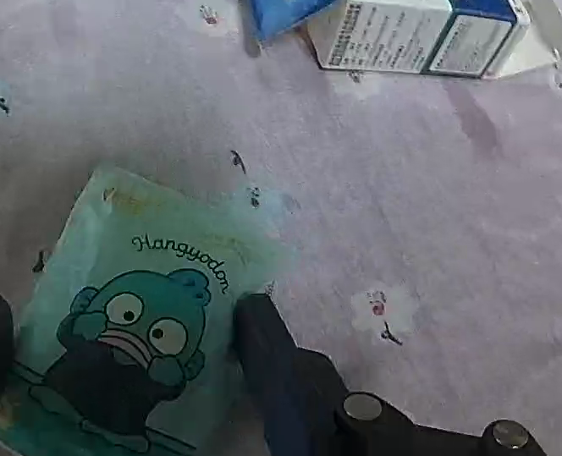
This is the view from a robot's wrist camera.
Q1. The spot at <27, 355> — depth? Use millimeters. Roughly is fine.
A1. 101 mm

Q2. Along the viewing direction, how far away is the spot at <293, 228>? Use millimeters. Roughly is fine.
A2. 149 mm

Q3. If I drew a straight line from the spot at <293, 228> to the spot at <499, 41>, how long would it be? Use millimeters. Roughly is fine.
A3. 102 mm

